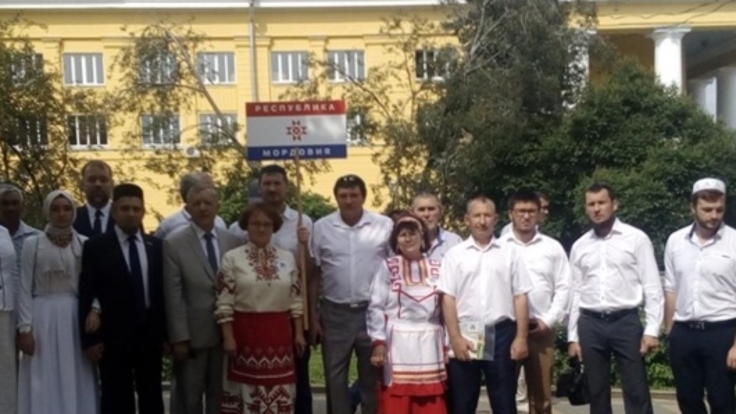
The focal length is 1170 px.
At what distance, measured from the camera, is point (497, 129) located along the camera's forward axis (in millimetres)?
26385

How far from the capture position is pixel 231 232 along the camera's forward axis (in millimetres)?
8871

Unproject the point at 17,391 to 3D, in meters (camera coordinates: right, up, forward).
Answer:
(-2.49, -1.31, 8.26)

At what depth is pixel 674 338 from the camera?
839 cm

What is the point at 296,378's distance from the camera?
8609 millimetres

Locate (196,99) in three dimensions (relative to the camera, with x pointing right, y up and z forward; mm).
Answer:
(-4656, 2922, 31681)

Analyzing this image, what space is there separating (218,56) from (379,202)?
989 inches

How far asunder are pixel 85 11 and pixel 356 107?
28374 millimetres

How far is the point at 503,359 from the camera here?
330 inches

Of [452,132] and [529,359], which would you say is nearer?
[529,359]

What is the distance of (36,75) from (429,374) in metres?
13.6

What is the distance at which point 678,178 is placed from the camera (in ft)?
124

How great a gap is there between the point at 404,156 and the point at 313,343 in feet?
57.5

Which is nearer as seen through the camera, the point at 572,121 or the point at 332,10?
the point at 572,121

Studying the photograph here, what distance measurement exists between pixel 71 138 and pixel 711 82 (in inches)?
2020

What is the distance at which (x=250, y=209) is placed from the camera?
8.44m

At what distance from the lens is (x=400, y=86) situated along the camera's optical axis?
27.1 meters

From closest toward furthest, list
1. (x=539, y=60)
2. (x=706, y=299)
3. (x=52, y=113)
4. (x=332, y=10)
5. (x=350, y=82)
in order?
(x=706, y=299)
(x=52, y=113)
(x=350, y=82)
(x=539, y=60)
(x=332, y=10)

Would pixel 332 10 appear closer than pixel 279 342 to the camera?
No

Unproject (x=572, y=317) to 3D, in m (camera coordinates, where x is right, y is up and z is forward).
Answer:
(1.53, -0.83, 8.81)

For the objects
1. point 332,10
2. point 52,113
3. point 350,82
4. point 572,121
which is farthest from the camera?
point 332,10

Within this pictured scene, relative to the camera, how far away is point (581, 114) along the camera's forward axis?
122 ft

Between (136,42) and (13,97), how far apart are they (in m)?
6.70
